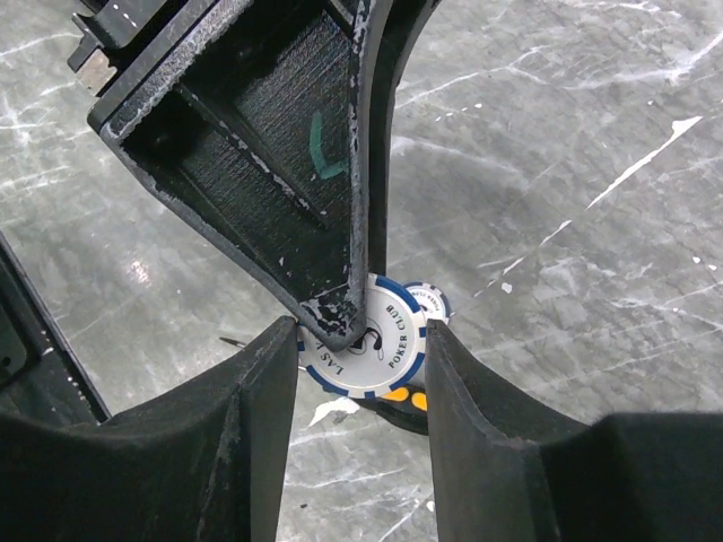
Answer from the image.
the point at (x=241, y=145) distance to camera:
0.126 meters
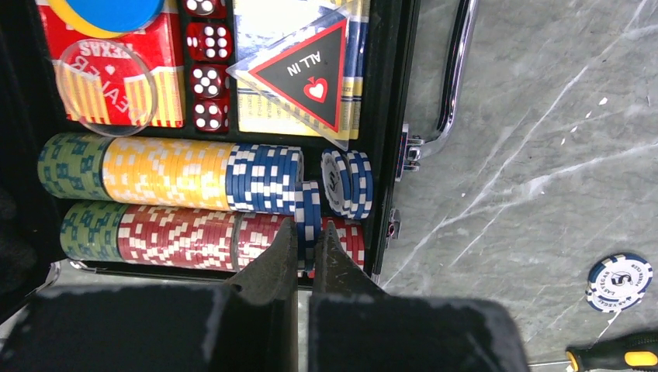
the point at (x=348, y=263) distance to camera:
0.096 meters
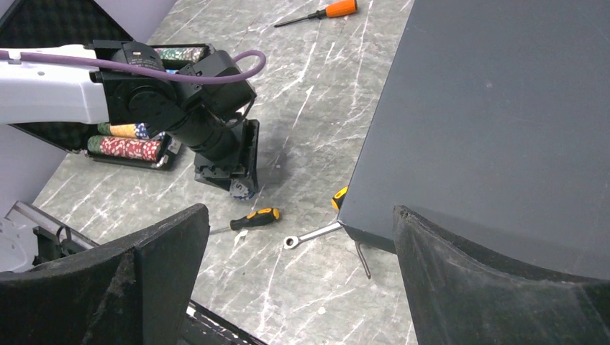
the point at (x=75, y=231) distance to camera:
0.612 meters
